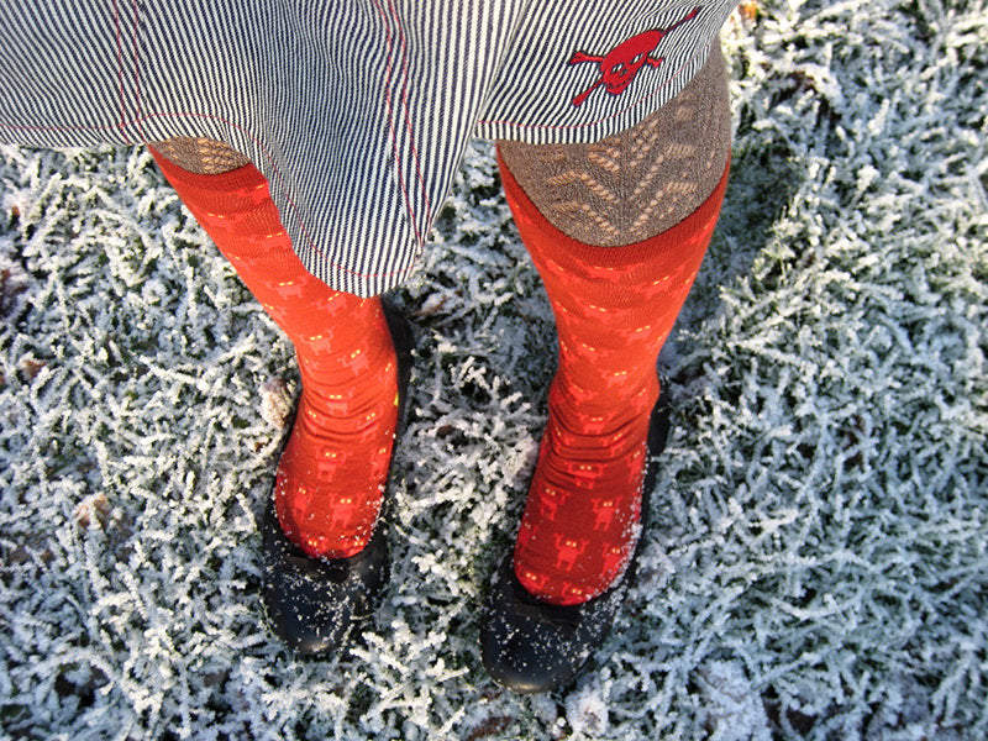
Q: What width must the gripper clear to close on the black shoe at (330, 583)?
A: From the image, the width of the black shoe at (330, 583) is estimated at 9.3 cm.
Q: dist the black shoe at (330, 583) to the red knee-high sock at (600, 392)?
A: Taking depth into account, the black shoe at (330, 583) and the red knee-high sock at (600, 392) are 23.2 cm apart.
